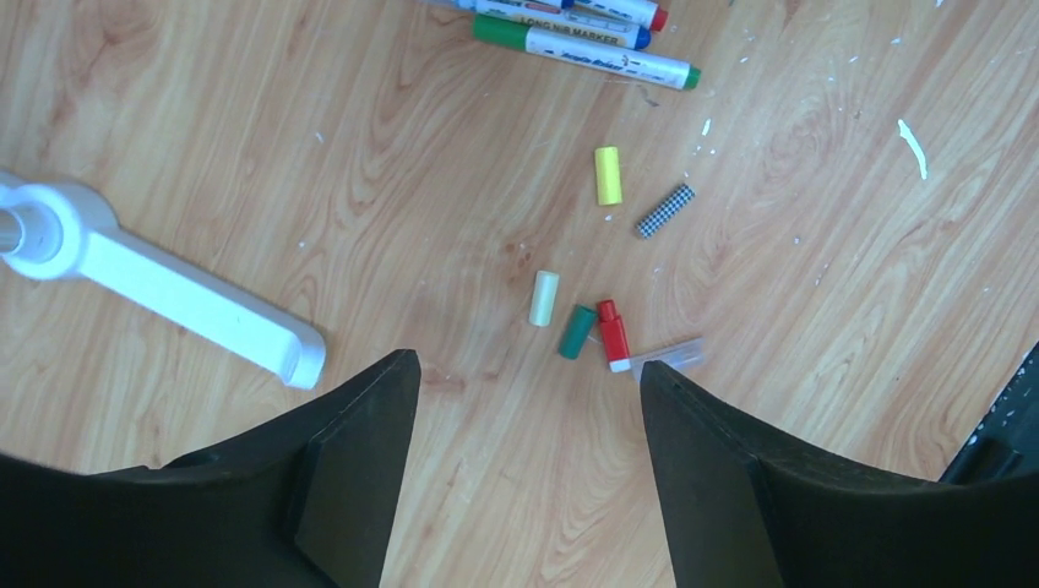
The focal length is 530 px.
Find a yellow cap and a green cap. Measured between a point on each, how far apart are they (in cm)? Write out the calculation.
Yellow cap: pixel (608, 158), depth ≈ 28.3 cm
Green cap: pixel (586, 317), depth ≈ 29.8 cm
Gap across the image ≈ 8.6 cm
Depth gap = 29.8 - 28.3 = 1.5 cm
Total distance = √(gap across the image² + depth gap²) = √(8.6² + 1.5²) = 8.7 cm
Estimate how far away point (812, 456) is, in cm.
8.1
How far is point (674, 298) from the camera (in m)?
0.30
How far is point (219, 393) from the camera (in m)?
0.34
